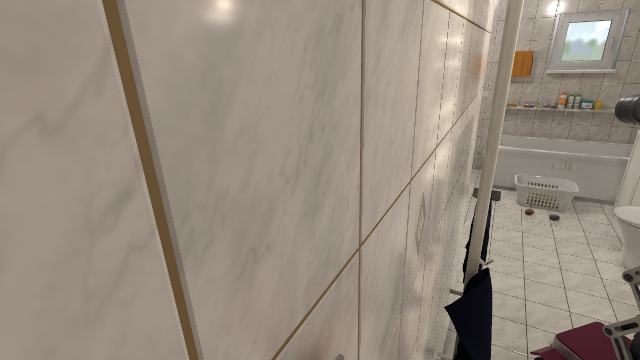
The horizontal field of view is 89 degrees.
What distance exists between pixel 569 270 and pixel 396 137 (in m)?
3.027

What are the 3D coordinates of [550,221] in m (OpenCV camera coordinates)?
(2.368, 0.426, 3.347)

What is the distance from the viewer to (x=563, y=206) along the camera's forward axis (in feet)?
11.411

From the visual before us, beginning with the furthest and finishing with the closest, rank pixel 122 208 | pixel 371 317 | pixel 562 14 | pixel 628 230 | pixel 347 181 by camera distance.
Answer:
pixel 562 14
pixel 628 230
pixel 371 317
pixel 347 181
pixel 122 208

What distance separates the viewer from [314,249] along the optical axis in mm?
240

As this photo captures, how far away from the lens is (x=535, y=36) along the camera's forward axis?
4.002 m

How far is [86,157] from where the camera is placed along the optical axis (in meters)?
0.097

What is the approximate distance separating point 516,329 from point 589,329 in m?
0.428

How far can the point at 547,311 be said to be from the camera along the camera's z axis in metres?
2.214

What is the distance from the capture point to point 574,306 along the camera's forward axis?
2.248 metres

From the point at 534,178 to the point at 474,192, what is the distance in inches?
25.92

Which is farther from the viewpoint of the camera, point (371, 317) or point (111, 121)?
point (371, 317)

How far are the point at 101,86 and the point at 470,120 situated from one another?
53.67 inches

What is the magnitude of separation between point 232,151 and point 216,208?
0.089 feet

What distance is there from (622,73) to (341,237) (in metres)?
5.042

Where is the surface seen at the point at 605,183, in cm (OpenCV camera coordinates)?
(313.2, 3.8, 357.3)

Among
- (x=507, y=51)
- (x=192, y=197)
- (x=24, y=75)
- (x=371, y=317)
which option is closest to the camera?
(x=24, y=75)

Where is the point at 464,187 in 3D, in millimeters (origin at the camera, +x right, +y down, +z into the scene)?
(681, 35, 1535)

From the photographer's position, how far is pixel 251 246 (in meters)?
0.174

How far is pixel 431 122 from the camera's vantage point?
22.42 inches

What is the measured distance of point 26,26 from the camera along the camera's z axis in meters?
0.081

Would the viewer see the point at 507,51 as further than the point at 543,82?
No

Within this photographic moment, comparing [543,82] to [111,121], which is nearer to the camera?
[111,121]
